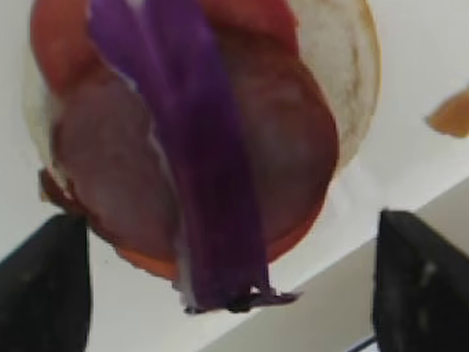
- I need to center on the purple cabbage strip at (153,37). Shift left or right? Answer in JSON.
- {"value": "left"}
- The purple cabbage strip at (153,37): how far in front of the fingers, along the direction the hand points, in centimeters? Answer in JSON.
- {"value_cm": 2}
